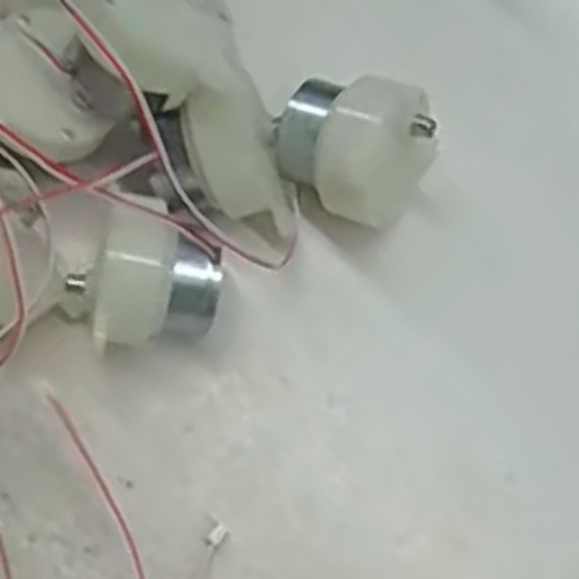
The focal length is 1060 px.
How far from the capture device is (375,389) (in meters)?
0.24

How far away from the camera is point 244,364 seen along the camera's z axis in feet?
0.79

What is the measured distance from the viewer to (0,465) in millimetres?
232

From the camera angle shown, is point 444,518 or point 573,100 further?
point 573,100

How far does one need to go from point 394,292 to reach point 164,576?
0.08 m

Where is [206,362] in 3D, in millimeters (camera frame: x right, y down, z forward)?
(-19, 17, 240)

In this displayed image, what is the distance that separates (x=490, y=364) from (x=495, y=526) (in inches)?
1.46

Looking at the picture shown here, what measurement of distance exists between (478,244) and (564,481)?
0.06 metres

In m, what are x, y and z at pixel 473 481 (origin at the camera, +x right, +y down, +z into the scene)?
(0.041, 0.042, 0.232)

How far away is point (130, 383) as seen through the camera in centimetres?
23.8

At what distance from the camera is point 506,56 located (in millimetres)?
271

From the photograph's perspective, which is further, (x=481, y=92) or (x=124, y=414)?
(x=481, y=92)

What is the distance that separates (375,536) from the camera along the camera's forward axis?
0.23 meters

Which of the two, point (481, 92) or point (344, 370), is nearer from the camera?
point (344, 370)

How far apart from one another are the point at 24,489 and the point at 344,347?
7.8 cm

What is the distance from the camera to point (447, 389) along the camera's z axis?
24.0 centimetres

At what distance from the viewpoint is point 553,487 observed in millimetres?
232

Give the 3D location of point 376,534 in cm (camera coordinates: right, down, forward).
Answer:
(1.9, 5.3, 22.8)

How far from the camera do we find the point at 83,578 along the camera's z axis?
0.22 metres

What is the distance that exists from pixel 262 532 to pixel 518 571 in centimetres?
5.5
